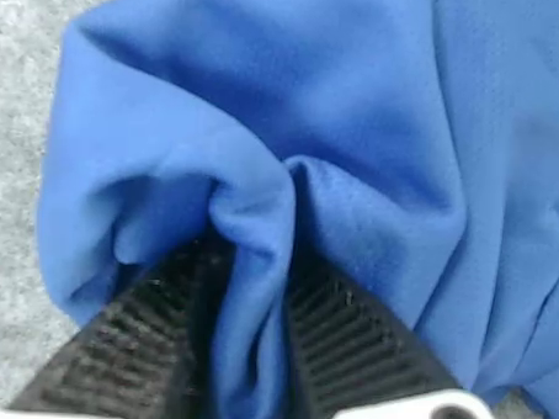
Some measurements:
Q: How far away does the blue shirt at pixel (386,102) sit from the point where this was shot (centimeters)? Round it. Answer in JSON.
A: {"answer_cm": 11}
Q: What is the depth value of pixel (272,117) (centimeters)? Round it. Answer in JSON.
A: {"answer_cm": 12}
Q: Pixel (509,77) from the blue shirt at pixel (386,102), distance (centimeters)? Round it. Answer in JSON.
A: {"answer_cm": 3}
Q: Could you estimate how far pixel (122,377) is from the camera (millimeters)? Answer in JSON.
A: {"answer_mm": 89}
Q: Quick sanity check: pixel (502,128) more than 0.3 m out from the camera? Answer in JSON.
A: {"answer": false}
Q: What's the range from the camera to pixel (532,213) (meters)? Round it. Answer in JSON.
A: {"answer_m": 0.14}
